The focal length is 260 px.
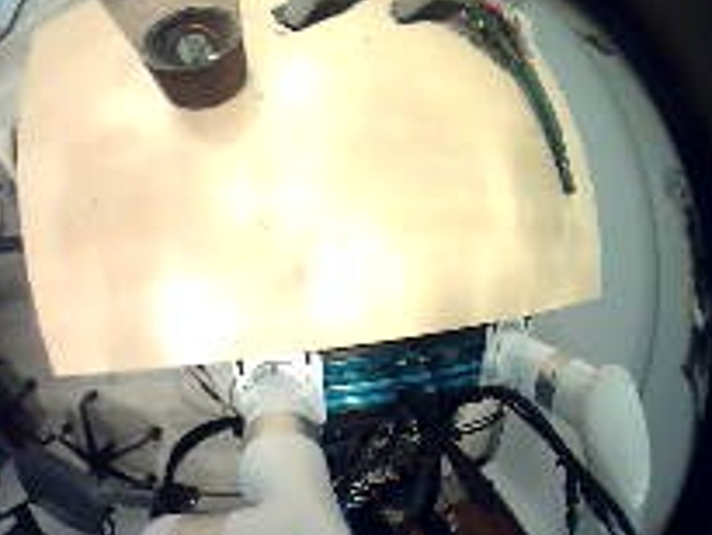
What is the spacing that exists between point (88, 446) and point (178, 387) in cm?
59.3

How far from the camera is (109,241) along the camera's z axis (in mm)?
244

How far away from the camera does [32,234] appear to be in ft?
0.628

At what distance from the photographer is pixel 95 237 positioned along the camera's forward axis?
236 millimetres

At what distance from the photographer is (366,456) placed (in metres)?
0.449

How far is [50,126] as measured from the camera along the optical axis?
0.650ft

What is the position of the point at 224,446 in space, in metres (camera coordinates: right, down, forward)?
(-0.589, 0.886, 0.965)

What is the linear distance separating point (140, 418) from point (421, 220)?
142.6 cm

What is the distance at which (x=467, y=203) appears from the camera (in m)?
0.417

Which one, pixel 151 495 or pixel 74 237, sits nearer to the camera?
pixel 74 237

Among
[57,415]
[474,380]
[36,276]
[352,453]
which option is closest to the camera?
[36,276]

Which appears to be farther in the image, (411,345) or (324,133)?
(411,345)

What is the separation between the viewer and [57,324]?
206 mm

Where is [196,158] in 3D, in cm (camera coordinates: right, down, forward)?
(-18.7, -15.3, 28.6)

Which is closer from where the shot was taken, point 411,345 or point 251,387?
point 251,387

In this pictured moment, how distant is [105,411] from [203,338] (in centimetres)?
126.3

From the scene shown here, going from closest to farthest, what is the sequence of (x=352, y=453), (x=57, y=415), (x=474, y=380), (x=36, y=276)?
(x=36, y=276) → (x=352, y=453) → (x=474, y=380) → (x=57, y=415)

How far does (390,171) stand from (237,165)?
202 mm

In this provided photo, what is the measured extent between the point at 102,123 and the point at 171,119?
0.369 feet

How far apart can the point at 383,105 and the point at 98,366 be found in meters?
0.576

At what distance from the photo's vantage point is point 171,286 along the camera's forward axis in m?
0.277

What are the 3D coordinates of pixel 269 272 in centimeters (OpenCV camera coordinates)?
(-10.7, 0.4, 32.1)

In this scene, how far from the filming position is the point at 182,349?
0.925 ft
